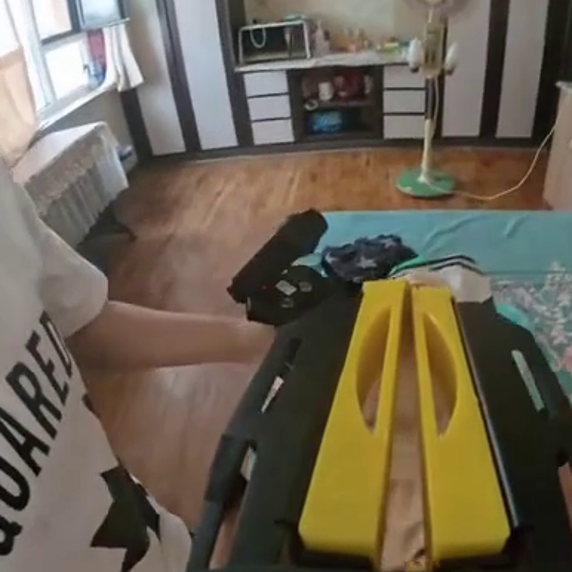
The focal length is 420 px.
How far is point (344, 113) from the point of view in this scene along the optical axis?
4.034 m

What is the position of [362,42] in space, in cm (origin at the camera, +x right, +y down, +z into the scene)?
(65.2, -246.5, 377.1)

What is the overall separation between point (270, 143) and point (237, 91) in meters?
0.633

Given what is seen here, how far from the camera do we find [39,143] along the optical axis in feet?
9.193

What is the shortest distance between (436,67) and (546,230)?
1.752m

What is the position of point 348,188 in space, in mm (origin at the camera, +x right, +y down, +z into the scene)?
(513, -826, 3470)

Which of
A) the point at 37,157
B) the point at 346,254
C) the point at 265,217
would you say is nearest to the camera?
the point at 346,254

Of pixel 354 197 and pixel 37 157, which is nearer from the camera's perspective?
pixel 37 157

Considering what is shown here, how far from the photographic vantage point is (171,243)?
3.259m

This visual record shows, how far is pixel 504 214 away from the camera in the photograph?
180.8cm

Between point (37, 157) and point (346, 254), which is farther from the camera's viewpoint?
point (37, 157)

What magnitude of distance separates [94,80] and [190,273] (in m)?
2.514

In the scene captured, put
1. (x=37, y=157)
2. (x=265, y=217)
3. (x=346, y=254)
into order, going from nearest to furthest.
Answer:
(x=346, y=254)
(x=37, y=157)
(x=265, y=217)

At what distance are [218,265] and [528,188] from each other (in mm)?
2593

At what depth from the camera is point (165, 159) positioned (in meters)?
4.528

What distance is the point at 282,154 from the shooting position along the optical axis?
4263 millimetres

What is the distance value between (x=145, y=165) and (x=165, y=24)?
1.547 m

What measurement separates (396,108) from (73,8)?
330.3cm

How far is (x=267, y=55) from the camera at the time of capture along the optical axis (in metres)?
3.801

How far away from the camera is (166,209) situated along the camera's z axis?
12.276 ft

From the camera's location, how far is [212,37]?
3587 millimetres

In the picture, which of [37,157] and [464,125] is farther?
[464,125]

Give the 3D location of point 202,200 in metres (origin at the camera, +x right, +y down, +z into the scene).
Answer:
(-0.770, -0.753, 3.753)
